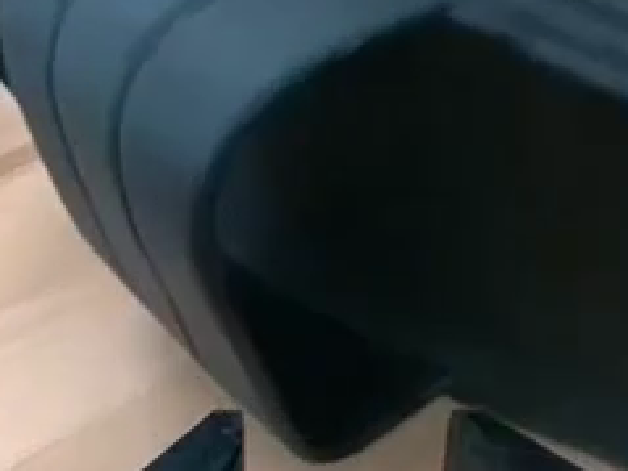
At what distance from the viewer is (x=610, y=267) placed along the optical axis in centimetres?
12.3

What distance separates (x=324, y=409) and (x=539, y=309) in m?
0.049

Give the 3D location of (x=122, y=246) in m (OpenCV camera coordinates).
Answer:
(-0.031, 0.002, 0.135)

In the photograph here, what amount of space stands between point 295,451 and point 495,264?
50 mm

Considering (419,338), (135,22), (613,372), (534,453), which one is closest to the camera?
(534,453)

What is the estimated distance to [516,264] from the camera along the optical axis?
136 mm

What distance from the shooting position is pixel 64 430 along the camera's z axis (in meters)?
0.173

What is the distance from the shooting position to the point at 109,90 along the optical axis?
0.119 m

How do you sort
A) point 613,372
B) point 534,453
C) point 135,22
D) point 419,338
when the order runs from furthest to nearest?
point 419,338, point 613,372, point 135,22, point 534,453

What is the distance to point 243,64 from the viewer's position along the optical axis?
10.6cm

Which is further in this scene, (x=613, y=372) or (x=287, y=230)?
(x=287, y=230)

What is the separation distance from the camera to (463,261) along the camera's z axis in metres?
0.144

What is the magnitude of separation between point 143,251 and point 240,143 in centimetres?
3.1

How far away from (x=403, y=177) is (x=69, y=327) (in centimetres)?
9.4

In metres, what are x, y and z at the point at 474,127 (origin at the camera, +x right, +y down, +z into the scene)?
(0.022, -0.015, 0.121)

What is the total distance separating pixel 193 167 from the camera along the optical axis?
0.106 meters

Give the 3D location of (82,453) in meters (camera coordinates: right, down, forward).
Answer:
(-0.047, 0.045, 0.169)

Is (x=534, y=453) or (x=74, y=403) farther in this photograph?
(x=74, y=403)

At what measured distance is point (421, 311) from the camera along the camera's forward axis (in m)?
0.161

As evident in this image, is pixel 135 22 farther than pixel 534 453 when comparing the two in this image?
Yes

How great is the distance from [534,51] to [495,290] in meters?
0.048

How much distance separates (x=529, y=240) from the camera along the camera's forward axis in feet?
0.427
